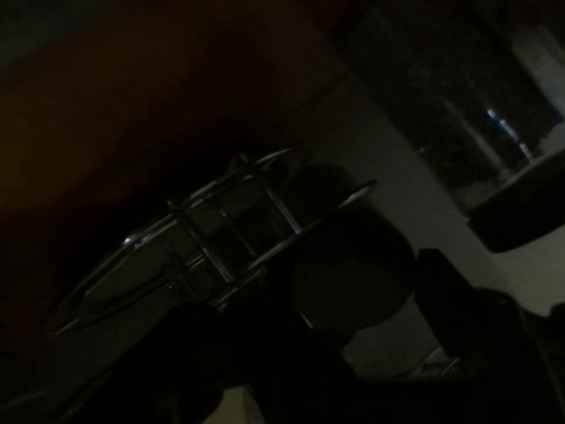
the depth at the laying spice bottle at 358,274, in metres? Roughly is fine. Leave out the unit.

0.16

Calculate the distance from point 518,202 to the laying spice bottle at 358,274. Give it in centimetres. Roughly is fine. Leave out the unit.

5

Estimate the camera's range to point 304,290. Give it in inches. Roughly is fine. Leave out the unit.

6

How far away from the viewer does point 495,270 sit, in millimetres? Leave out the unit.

310

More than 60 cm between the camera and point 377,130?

Nope

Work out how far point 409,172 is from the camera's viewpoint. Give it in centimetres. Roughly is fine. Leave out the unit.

30

